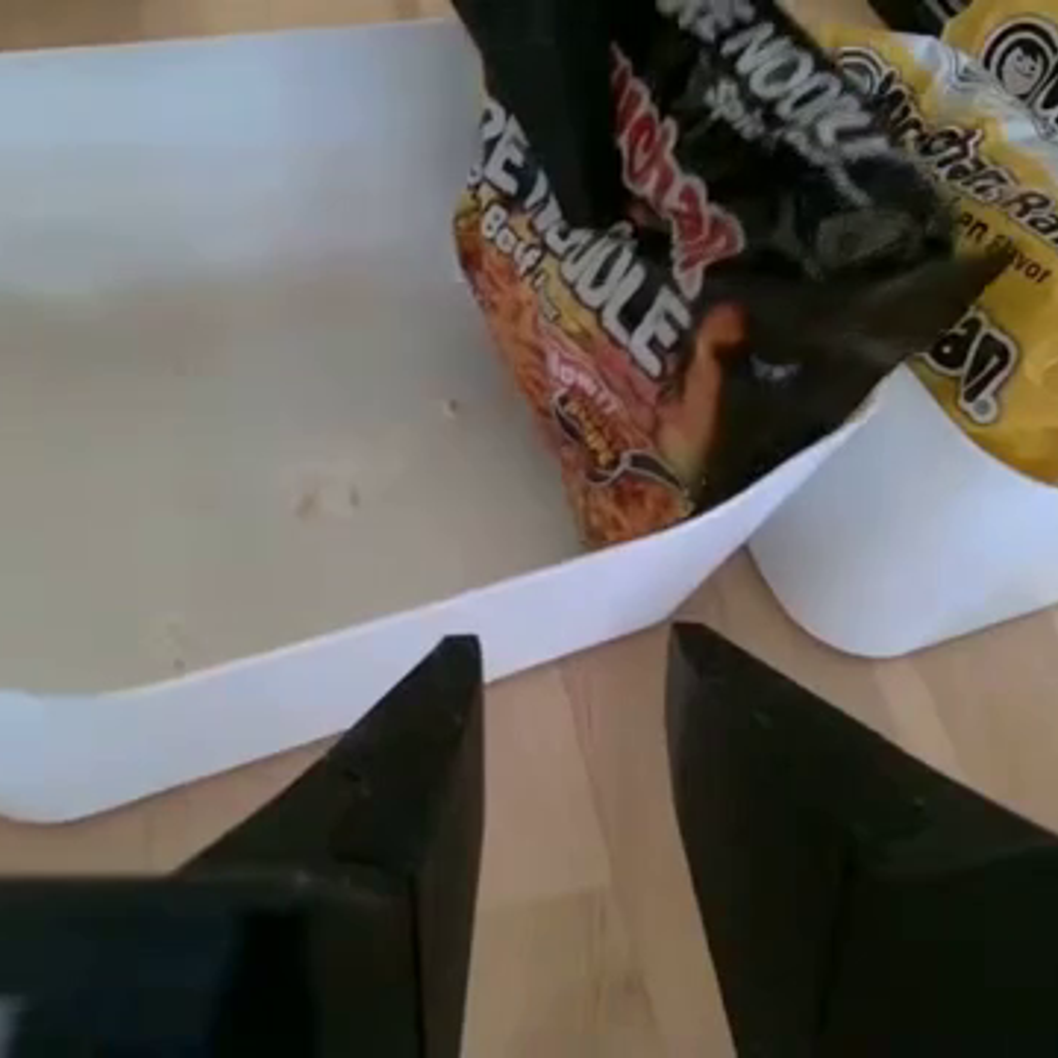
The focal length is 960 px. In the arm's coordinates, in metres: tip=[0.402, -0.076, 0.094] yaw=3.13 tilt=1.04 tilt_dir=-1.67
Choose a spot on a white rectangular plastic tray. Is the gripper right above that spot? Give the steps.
White rectangular plastic tray: at (183, 474)
Going straight down, the gripper lands at: (441, 937)
Gap right in the image ≈ -0.066 m
Gap up in the image ≈ 0.103 m
Image right, in the arm's axes = (cos(yaw), sin(yaw)) = (cos(3.13), sin(3.13)) = (-1.000, 0.012)
Image up, in the arm's axes = (-sin(yaw), cos(yaw)) = (-0.012, -1.000)
Move = gap right · image right + gap up · image up = -0.066 · (-1.000, 0.012) + 0.103 · (-0.012, -1.000) = (0.065, -0.104) m
Target = tip + move = (0.402, -0.076) + (0.065, -0.104) = (0.467, -0.180) m
Distance to move = √(0.065² + (-0.104)²) = 0.123 m
Lined up (within 0.02 m)? 0.123 ≥ 0.02, so no
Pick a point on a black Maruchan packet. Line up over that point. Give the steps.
Black Maruchan packet: at (712, 268)
Going straight down, the gripper lands at: (441, 937)
Gap right in the image ≈ 0.034 m
Gap up in the image ≈ 0.086 m
Image right, in the arm's axes = (cos(yaw), sin(yaw)) = (cos(3.13), sin(3.13)) = (-1.000, 0.012)
Image up, in the arm's axes = (-sin(yaw), cos(yaw)) = (-0.012, -1.000)
Move = gap right · image right + gap up · image up = 0.034 · (-1.000, 0.012) + 0.086 · (-0.012, -1.000) = (-0.035, -0.086) m
Target = tip + move = (0.402, -0.076) + (-0.035, -0.086) = (0.367, -0.162) m
Distance to move = √((-0.035)² + (-0.086)²) = 0.093 m
Lined up already (within 0.02 m)? 0.093 ≥ 0.02, so no
